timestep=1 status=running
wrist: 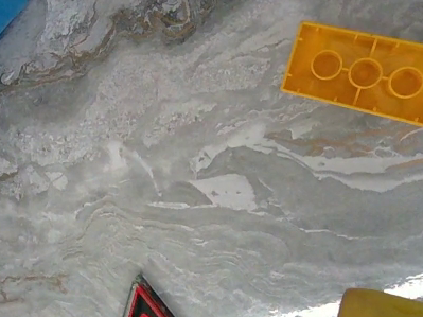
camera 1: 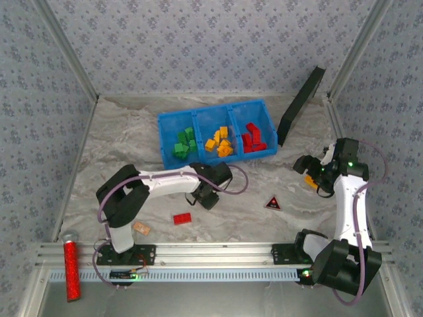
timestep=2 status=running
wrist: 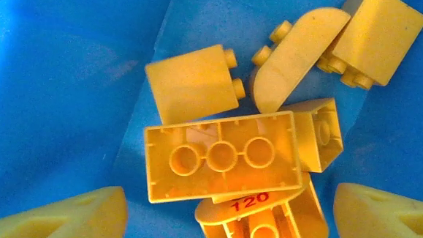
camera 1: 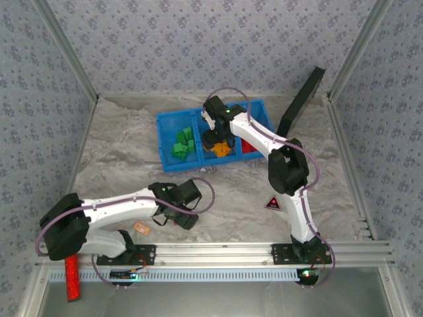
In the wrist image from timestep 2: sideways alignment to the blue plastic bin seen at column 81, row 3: 0.043 metres left
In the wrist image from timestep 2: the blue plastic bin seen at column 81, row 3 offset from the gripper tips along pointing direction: 0.015 metres
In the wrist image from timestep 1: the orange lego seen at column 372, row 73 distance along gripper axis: 0.106 metres
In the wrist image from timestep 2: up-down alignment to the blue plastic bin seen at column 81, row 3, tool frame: 0.060 metres up
